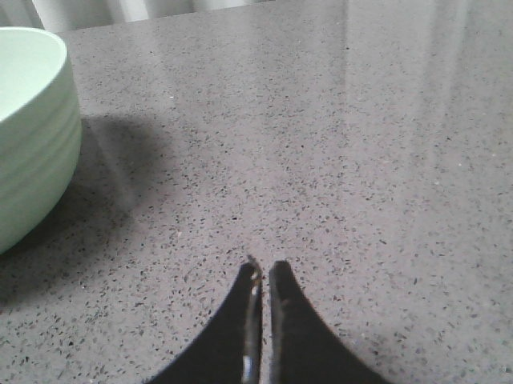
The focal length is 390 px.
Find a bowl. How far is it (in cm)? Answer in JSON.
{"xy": [31, 128], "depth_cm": 19.2}
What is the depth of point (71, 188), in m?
0.292
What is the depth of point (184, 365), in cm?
6.7
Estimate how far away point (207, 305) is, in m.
0.205
